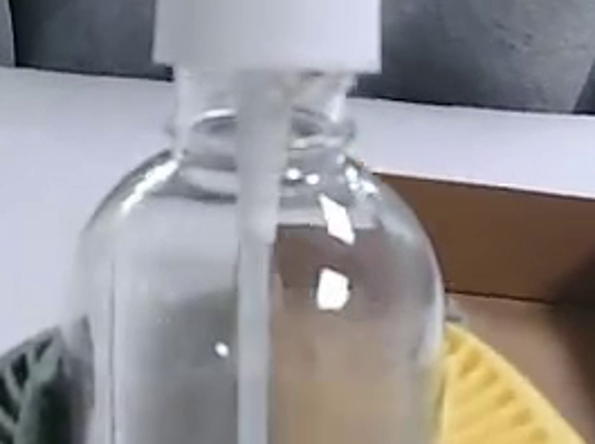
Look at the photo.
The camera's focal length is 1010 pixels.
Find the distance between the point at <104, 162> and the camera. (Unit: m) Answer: 0.427 m
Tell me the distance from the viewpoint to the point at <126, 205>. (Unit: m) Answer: 0.104 m
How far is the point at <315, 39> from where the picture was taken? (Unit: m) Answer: 0.094 m
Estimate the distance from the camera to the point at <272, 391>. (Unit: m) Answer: 0.096 m
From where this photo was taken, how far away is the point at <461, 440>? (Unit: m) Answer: 0.104 m
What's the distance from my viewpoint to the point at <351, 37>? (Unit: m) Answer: 0.096 m
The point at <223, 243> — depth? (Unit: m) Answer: 0.097 m
